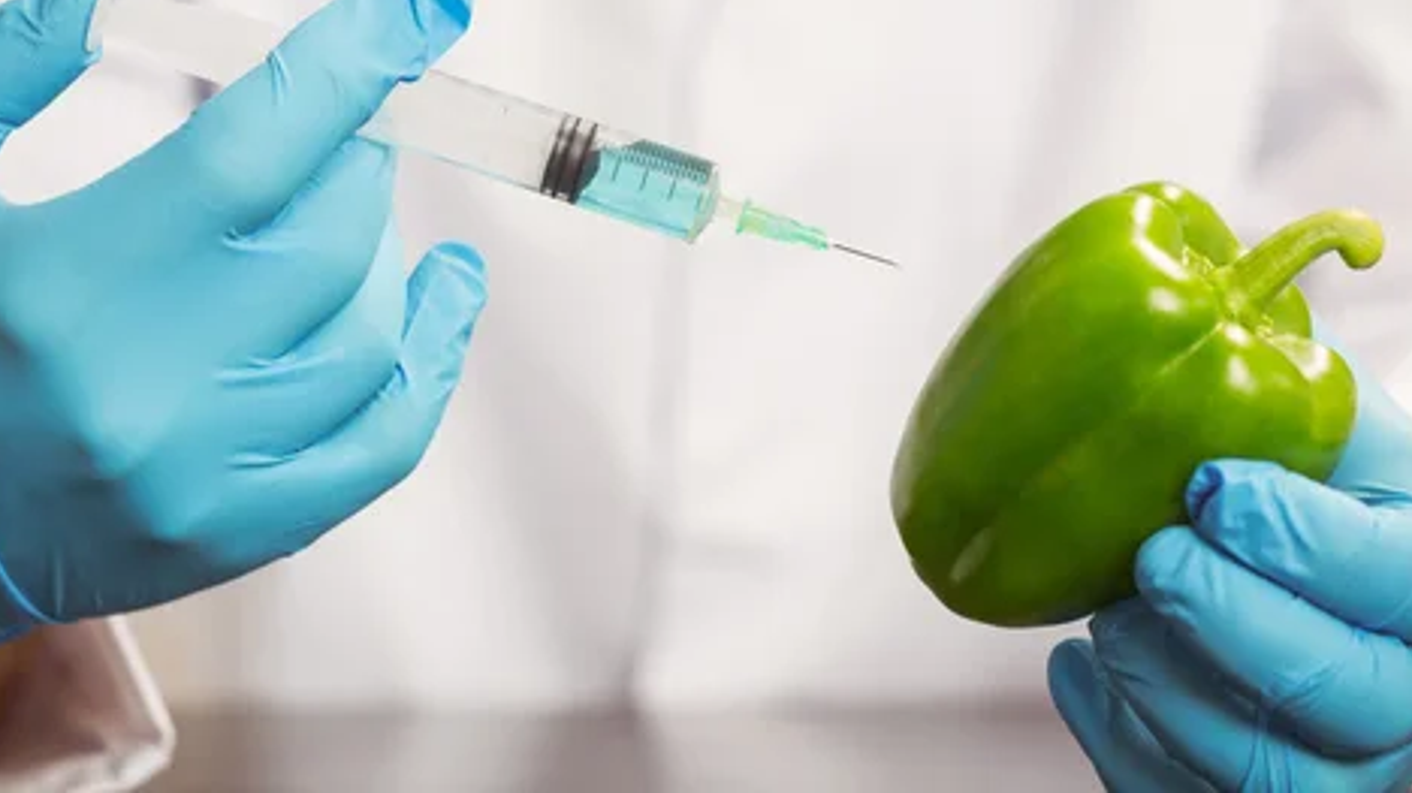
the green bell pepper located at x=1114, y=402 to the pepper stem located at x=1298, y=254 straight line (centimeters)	4.9
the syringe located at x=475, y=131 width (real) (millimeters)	17
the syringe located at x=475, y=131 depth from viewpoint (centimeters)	61.3
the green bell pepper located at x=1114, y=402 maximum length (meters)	0.120
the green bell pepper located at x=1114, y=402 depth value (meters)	0.626
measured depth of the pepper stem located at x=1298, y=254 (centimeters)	62.7
